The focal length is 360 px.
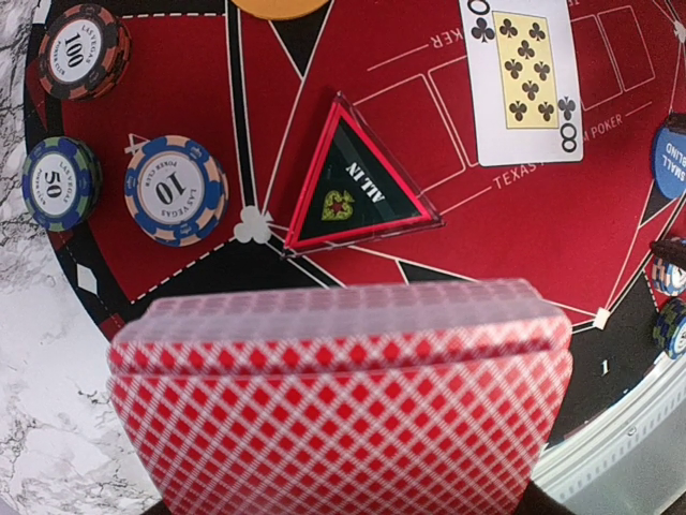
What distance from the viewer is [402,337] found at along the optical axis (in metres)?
0.040

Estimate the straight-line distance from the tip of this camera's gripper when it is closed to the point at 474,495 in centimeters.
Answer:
5.0

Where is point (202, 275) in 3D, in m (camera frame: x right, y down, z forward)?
(-0.064, 0.005, 0.149)

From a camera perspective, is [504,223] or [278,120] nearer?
[278,120]

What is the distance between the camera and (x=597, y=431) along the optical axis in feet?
0.764

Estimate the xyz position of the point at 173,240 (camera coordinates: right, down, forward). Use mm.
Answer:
(-69, -9, 130)

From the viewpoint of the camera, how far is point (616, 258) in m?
0.175

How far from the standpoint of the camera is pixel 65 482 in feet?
0.606

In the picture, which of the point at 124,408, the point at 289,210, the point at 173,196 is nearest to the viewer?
the point at 124,408

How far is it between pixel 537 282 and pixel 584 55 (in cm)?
12.3

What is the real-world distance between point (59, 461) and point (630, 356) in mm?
425

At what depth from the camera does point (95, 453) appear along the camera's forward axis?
0.581 feet

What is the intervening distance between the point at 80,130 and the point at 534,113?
20.5 cm

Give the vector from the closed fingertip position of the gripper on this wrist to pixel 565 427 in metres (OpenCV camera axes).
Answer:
(0.157, 0.066, 0.122)

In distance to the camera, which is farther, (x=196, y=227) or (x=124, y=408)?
(x=196, y=227)

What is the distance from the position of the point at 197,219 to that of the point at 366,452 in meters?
0.111

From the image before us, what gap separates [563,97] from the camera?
14.2cm

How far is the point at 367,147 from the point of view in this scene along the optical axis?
0.137 m

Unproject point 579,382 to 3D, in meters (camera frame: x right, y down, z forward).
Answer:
(0.155, 0.079, 0.202)

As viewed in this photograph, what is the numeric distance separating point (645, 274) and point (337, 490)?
0.240 metres

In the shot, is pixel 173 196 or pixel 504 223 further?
pixel 504 223

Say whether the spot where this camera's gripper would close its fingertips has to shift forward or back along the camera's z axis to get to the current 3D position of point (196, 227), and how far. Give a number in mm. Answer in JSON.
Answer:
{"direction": "forward", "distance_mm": 36}

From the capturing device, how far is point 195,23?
4.52 inches

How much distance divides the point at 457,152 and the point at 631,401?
0.269 m

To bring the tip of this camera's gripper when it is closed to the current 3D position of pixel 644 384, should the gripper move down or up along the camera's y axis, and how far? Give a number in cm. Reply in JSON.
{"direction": "down", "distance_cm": 4.9}

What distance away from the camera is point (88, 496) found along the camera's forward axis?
19.1 centimetres

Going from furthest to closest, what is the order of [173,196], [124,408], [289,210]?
[289,210] > [173,196] > [124,408]
